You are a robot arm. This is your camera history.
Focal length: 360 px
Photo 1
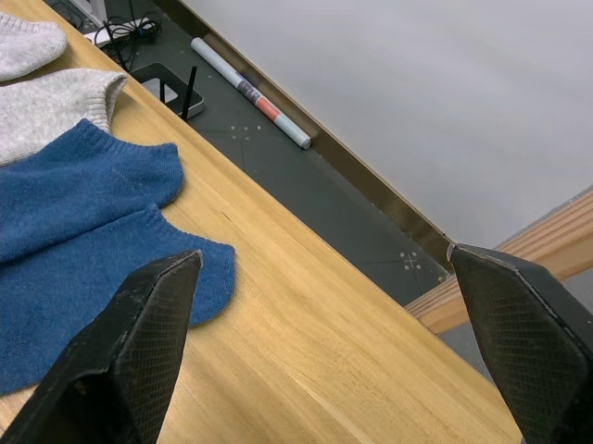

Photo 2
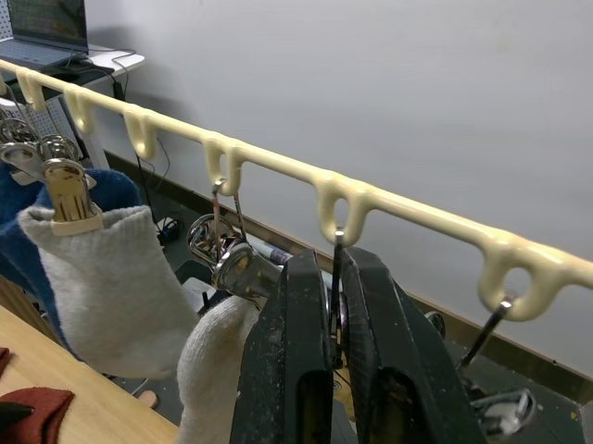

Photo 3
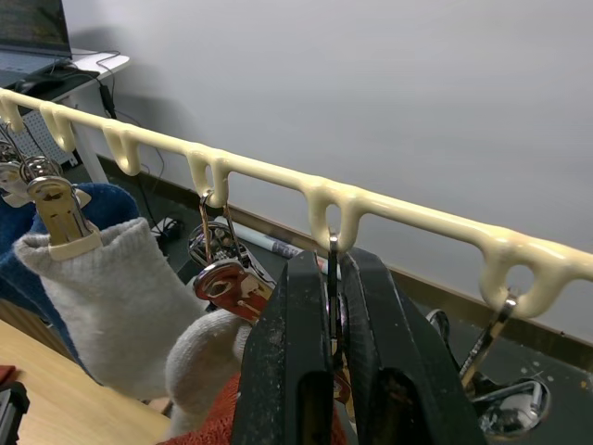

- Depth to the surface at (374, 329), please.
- 6.6cm
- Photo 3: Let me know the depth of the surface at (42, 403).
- 30.8cm
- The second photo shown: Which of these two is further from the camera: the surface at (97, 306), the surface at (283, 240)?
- the surface at (283, 240)
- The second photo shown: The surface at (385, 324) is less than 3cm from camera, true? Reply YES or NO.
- NO
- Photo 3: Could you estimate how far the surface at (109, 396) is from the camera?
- 31.4cm
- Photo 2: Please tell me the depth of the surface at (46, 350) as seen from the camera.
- 33.5cm
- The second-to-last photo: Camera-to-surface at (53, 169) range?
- 17.1cm
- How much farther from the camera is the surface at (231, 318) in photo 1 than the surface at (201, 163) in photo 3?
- 12.1cm
